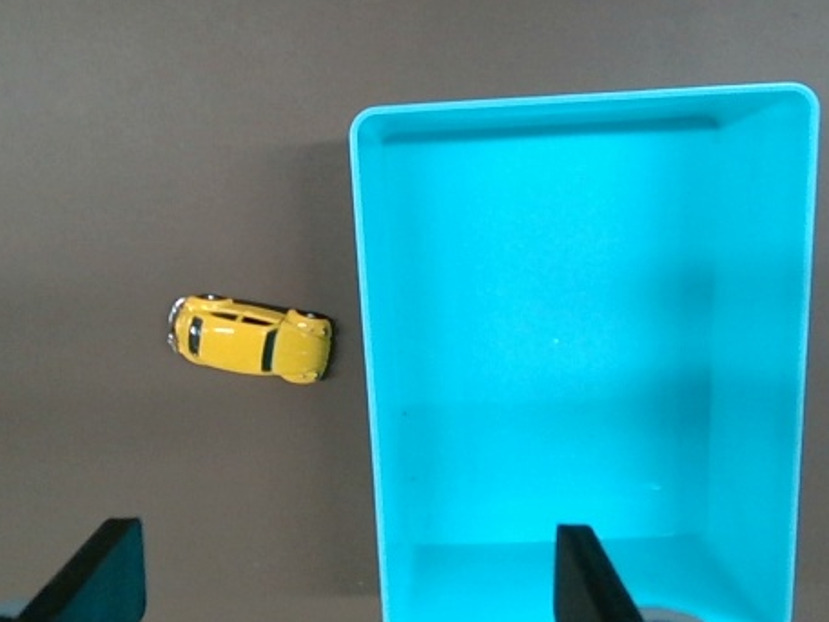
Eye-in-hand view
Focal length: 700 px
Suppose the yellow beetle car were carried across to the other side of the gripper. Would the gripper then be to the right of it, as the camera sees it? Answer in JSON.
Answer:
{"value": "no"}
As the camera sees it, are both 'the gripper isn't left of the yellow beetle car' and 'the yellow beetle car isn't right of the gripper' true? Answer in JSON.
Answer:
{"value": "yes"}
